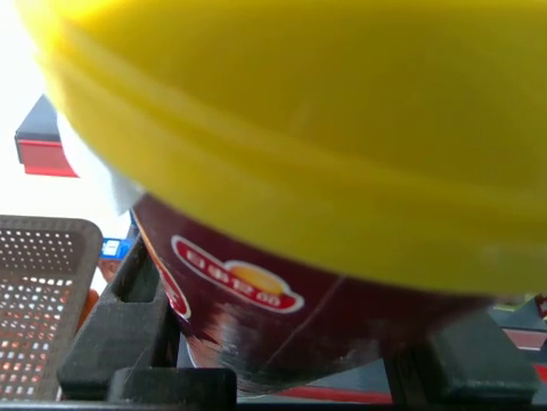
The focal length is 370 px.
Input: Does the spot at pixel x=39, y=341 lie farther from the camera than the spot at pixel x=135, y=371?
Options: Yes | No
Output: Yes
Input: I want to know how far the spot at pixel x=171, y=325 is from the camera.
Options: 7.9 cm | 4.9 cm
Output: 7.9 cm
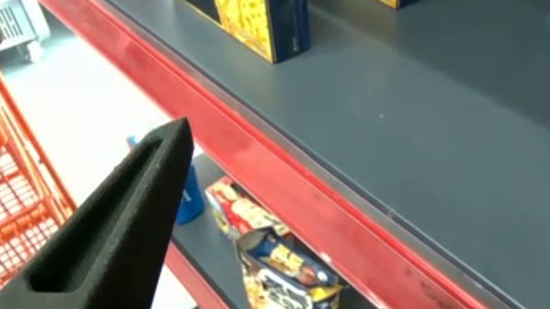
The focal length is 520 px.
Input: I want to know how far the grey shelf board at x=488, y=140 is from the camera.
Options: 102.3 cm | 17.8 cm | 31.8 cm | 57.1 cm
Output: 31.8 cm
